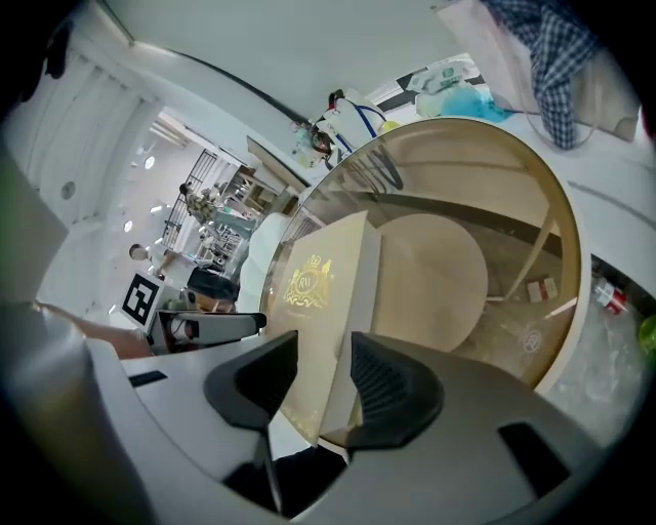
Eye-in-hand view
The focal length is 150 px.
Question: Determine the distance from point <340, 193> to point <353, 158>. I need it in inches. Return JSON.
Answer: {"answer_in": 4.8}

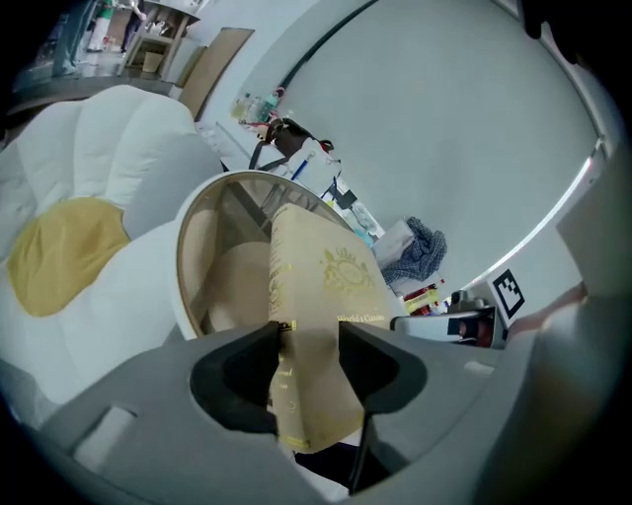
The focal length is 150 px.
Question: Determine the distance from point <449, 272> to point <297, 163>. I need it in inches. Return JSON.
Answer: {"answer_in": 39.4}

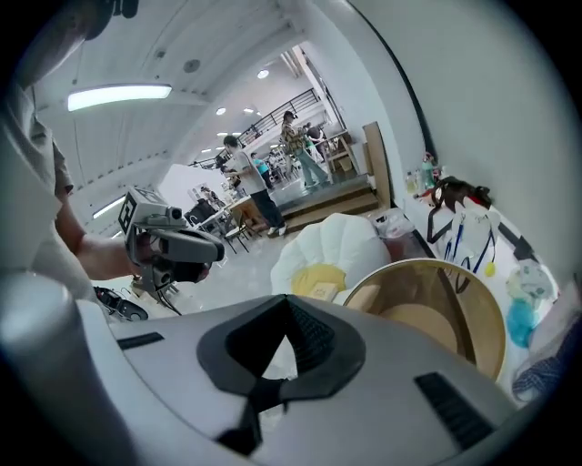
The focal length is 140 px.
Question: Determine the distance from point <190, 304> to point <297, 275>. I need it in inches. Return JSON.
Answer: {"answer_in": 80.8}

